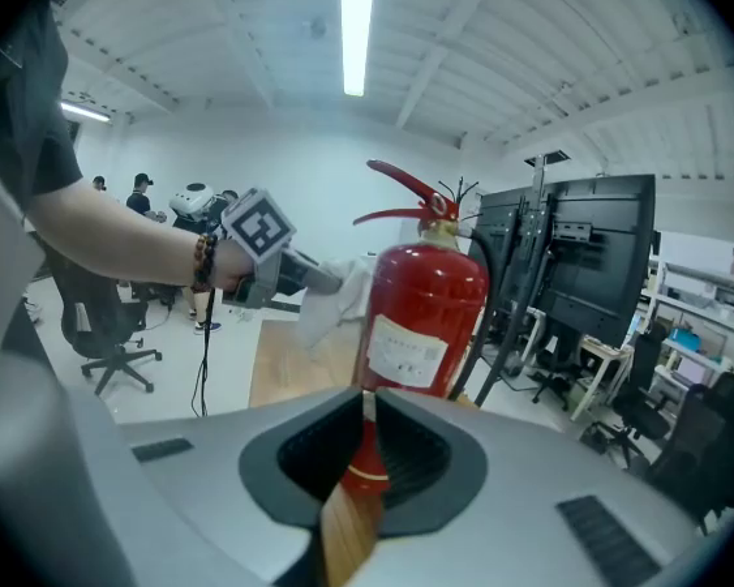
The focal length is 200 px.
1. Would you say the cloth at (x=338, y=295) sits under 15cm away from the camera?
Nope.
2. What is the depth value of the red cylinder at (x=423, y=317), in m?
0.17
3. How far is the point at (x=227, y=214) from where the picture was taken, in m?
0.19
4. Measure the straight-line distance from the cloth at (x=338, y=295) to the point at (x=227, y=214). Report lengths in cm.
20
